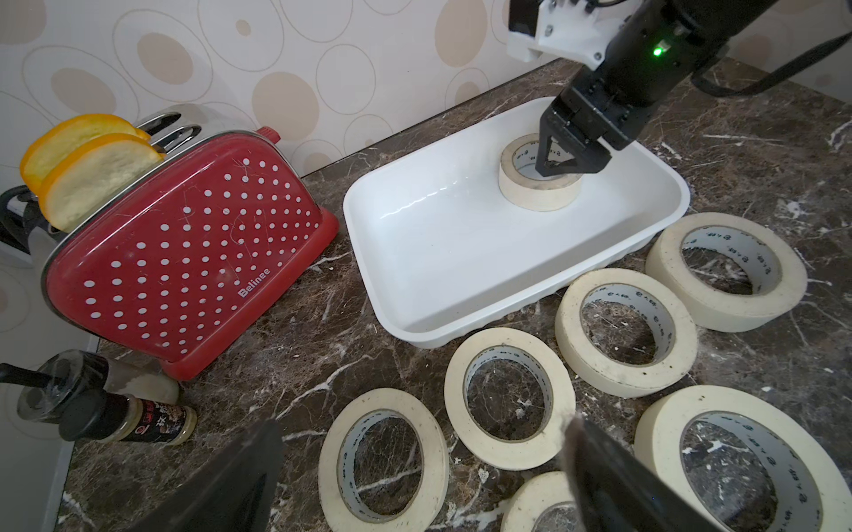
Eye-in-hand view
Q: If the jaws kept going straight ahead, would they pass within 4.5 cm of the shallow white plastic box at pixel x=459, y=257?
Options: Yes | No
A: No
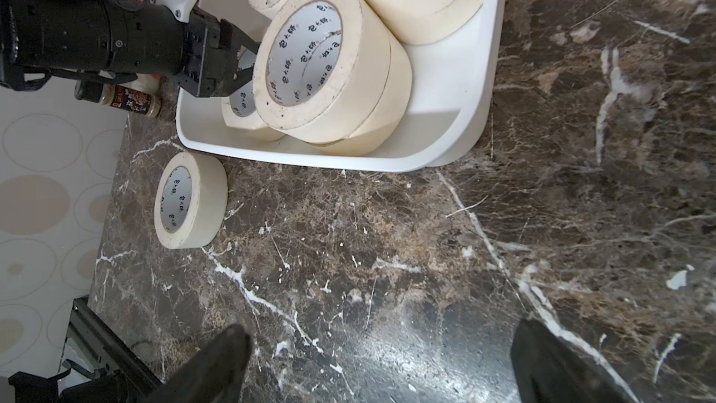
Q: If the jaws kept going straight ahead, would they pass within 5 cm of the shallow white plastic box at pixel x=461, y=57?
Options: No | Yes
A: No
